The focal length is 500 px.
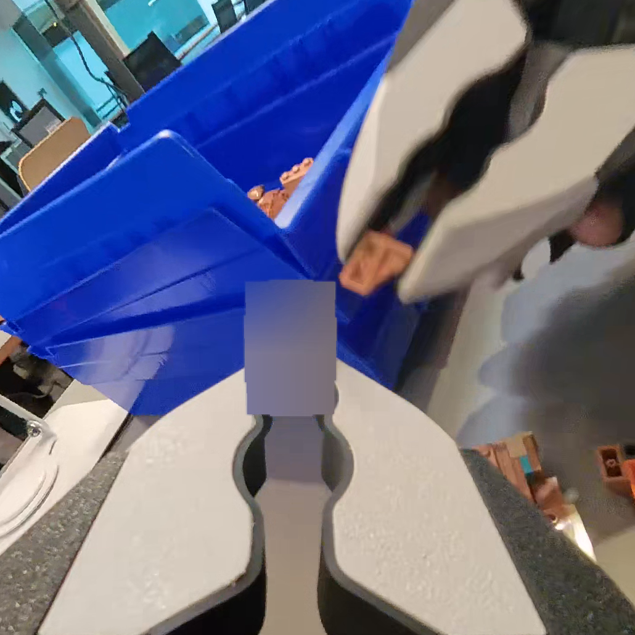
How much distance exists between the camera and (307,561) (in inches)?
9.07

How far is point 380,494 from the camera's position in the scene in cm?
8.1

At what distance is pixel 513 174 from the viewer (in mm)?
143

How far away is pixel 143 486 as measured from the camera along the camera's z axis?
0.265 feet

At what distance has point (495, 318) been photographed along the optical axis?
0.974 ft

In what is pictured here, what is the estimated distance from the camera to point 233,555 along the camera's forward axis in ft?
0.223

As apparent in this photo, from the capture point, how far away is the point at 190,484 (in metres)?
0.082

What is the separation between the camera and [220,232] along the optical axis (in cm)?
21.1

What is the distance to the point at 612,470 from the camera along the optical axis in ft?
0.596

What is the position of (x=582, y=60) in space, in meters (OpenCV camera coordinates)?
(0.072, -0.067, 0.156)
